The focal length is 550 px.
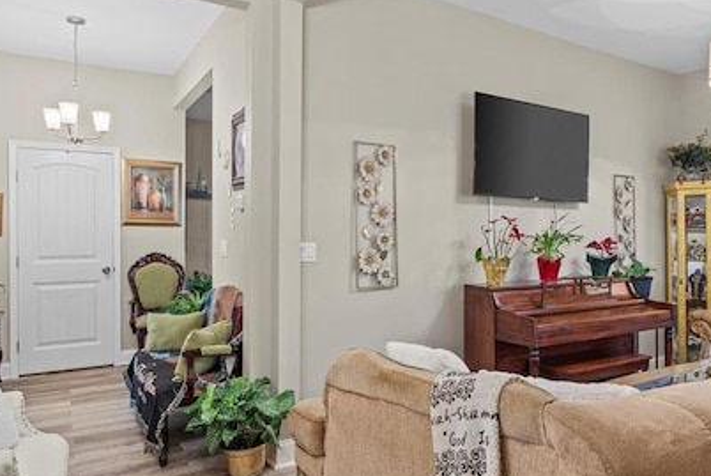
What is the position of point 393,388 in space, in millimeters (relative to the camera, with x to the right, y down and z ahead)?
(125, 477, 1749)

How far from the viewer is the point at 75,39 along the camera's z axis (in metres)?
4.60

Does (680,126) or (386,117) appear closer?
(386,117)

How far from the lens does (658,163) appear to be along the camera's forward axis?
200 inches

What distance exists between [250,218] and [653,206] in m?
3.92

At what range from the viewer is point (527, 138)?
401cm

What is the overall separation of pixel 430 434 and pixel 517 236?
8.52 ft

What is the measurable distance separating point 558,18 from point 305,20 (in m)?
1.99

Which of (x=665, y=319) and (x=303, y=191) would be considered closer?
(x=303, y=191)

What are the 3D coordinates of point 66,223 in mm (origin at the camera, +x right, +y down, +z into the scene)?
(-2682, -137, 5251)

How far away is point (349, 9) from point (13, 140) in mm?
3441

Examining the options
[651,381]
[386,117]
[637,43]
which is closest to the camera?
[651,381]

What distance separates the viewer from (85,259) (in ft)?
17.5

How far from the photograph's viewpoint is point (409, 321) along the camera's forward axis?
3.60 m

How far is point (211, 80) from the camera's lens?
4.58 metres

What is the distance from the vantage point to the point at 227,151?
164 inches

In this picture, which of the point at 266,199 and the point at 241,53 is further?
the point at 241,53

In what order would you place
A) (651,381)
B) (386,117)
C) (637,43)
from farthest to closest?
(637,43), (386,117), (651,381)

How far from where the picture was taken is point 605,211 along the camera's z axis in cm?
466

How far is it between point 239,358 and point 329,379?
1.25 meters

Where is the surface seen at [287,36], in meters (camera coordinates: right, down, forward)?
(-0.37, -1.12, 3.04)

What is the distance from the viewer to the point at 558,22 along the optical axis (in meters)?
4.04

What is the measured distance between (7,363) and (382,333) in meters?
3.55
